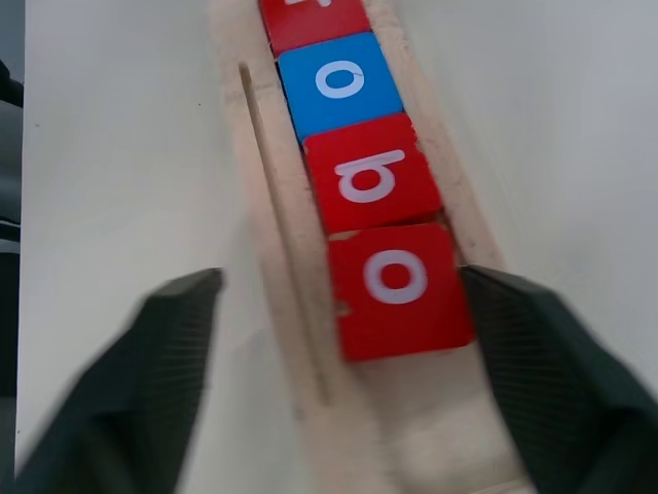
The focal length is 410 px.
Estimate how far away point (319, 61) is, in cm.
12.5
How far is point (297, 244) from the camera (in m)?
0.114
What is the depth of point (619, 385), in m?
0.061
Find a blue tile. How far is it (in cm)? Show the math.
Position in the image: (339, 84)
Endpoints: (287, 98), (386, 68)
Apparent size = √((386 - 287)² + (98 - 68)²) = 103 px
Actual size ≈ 3.1 cm
Depth = focal length × actual size / apparent size = 410 × 3.1 / 103 = 12.3 cm
